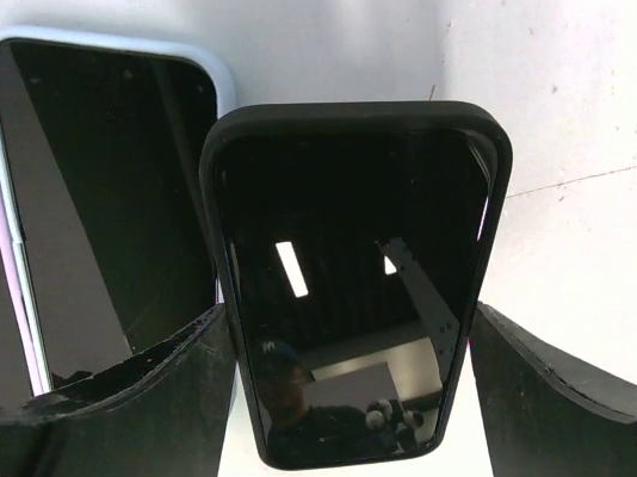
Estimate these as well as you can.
Where in the image do you see a black phone, and how far from the camera (in mm)?
Answer: (354, 268), 133 mm
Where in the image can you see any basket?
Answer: Not in this picture.
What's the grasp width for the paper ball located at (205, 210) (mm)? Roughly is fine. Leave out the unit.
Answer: Can't see any paper ball.
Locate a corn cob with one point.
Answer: No corn cob in view.
